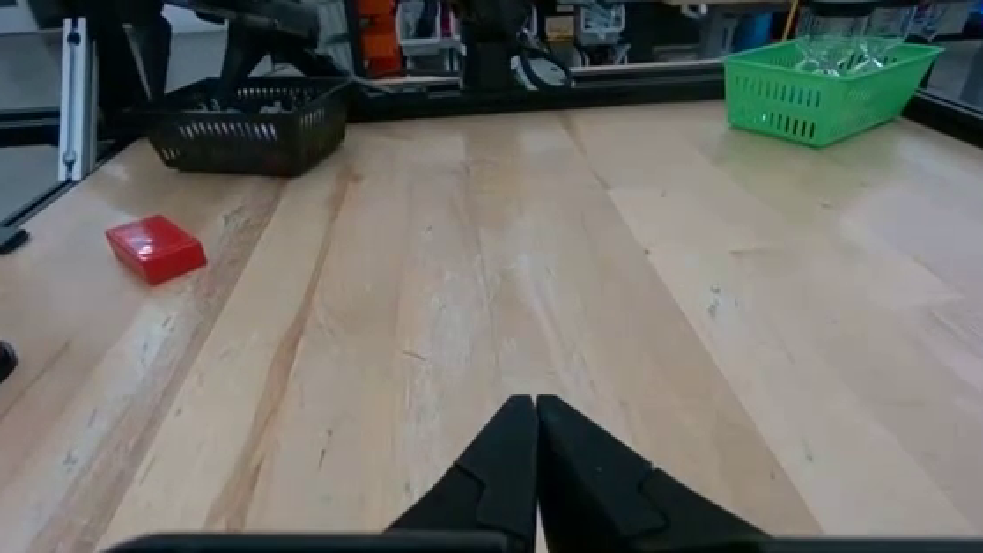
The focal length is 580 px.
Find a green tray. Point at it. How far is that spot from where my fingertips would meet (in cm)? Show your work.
Where the fingertips would meet: pixel (533, 422), depth ≈ 10.9 cm
Green tray: pixel (800, 106), depth ≈ 45.1 cm
Ahead = object depth − fingertip depth = 45.1 − 10.9 = 34.2 cm
Right of the fingertips ≈ 24.4 cm
Down from the fingertips ≈ -19.0 cm
Distance = √(ahead² + right² + down²) = √(34.2² + 24.4² + (-19.0)²) = 46.1 cm
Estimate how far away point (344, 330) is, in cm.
28.3
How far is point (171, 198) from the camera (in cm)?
43.7
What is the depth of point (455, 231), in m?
0.365
